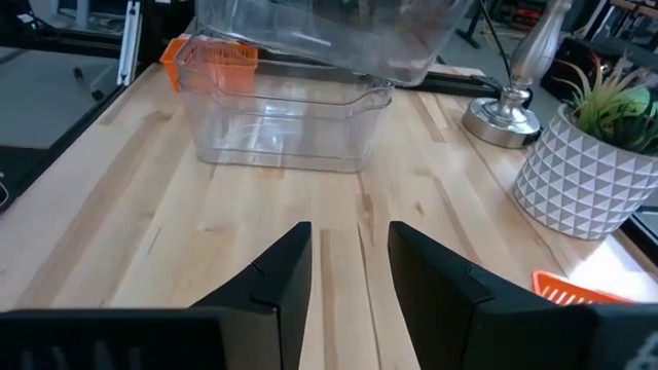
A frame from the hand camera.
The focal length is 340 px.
1. In gripper terms, how much left/right and up/down until the tool tip points at the orange basket at <551, 287>? I need it in centimeters. Roughly is fine. Use signs: + is right and down.
(18, 13)
2. Does the end effector need a leftward or rightward shift to align with the plant pot at <586, 181>?
right
3. i need the depth for the plant pot at <586, 181>
I need it in centimeters. Roughly is fine.
37
